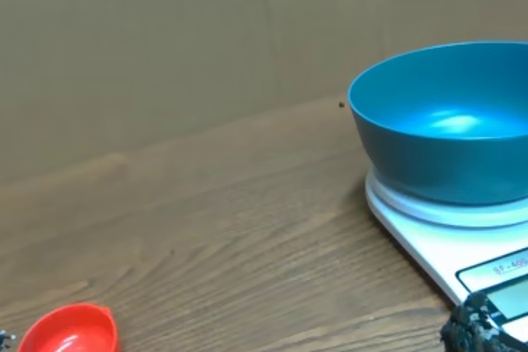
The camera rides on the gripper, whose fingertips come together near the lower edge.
<question>Along the tool's pointing axis, how far past the tip is the blue bowl located at 479,113? [millimeters]</question>
<answer>About 309mm.</answer>
<question>Must the jaws be moved left so they line up with the blue bowl located at 479,113? (yes/no)</question>
<answer>No.</answer>
